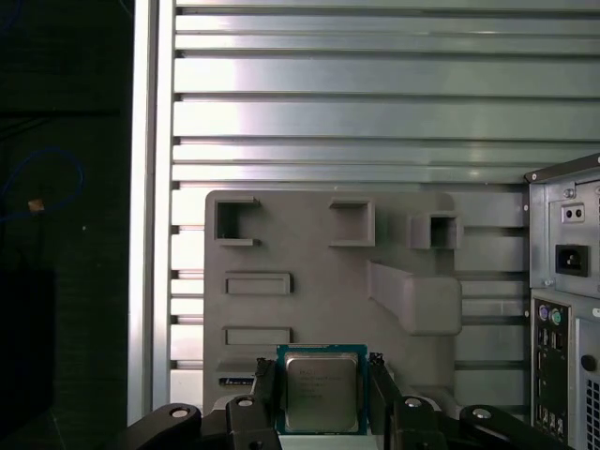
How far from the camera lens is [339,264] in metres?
0.322

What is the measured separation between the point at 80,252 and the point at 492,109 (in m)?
1.239

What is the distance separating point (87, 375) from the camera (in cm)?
116.9

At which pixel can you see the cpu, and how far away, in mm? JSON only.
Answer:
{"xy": [321, 394], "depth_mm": 146}

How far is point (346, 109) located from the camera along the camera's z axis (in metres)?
0.333

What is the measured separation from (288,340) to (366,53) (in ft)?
0.863

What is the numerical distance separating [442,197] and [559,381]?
169mm

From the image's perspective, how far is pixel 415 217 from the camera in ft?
1.009

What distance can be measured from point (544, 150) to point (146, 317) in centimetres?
38.8

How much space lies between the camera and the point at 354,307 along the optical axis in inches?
12.66

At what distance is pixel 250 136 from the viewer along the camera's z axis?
13.12 inches

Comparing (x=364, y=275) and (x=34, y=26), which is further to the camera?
(x=34, y=26)

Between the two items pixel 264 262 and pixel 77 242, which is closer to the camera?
pixel 264 262

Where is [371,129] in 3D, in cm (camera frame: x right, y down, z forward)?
(6.4, -9.0, 33.3)

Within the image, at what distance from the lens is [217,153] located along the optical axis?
1.090ft

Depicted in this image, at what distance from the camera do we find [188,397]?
326 mm

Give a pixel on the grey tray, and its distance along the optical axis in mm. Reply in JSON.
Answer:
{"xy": [319, 315], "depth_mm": 321}

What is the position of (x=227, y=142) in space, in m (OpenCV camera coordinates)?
(-0.066, -0.079, 0.333)

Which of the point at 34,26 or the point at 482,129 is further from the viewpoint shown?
the point at 34,26
